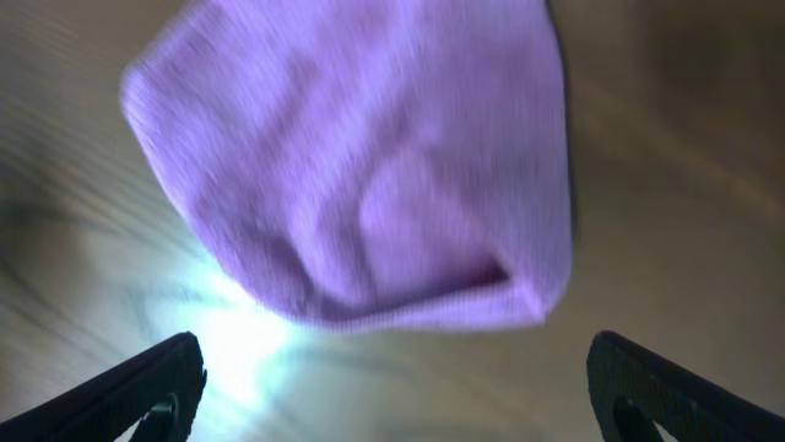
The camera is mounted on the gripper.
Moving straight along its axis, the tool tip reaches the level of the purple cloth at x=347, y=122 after 17 centimeters.
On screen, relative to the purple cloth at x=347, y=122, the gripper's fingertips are lower.
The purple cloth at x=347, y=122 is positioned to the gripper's left.
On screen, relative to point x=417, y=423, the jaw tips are higher.
